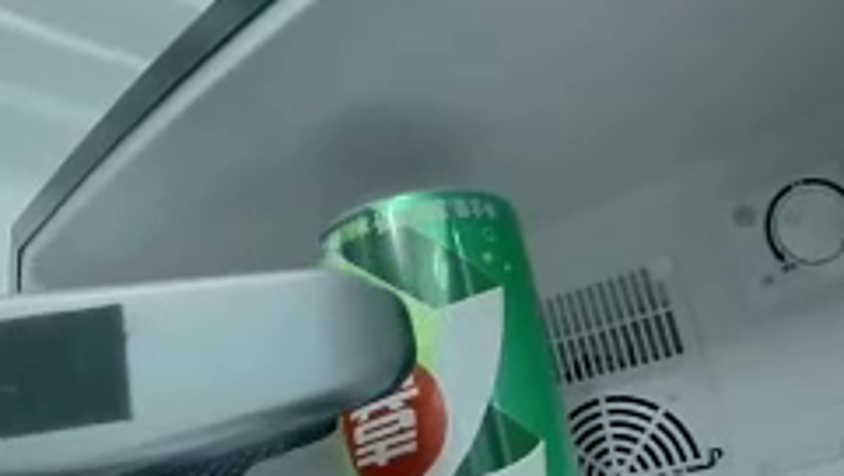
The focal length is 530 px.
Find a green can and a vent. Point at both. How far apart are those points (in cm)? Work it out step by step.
Green can: pixel (471, 439), depth: about 11.6 cm
Vent: pixel (611, 327), depth: about 26.4 cm
Offset across the image: about 9.6 cm
Depth offset = 26.4 - 11.6 = 14.8 cm
Total distance = sqrt(offset across the image^2 + depth offset^2) = sqrt(9.6^2 + 14.8^2) = 17.6 cm
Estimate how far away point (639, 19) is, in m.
0.137
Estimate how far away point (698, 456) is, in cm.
22.5
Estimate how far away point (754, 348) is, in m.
0.220
